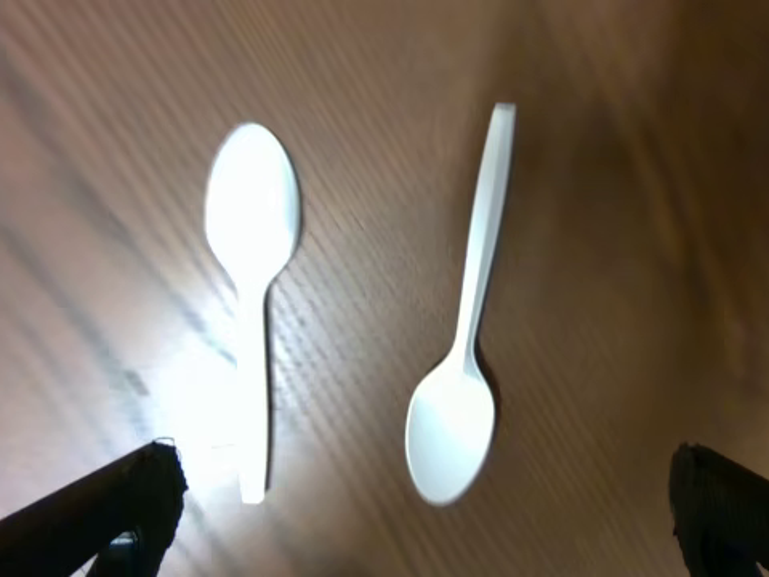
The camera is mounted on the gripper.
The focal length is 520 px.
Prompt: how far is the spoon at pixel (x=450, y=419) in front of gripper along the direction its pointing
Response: Around 4.4 in to go.

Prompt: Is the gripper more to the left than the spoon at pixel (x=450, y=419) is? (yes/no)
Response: yes

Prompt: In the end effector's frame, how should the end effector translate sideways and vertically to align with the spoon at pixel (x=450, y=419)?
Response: Move the gripper 0.6 in to the right and 3.2 in down.

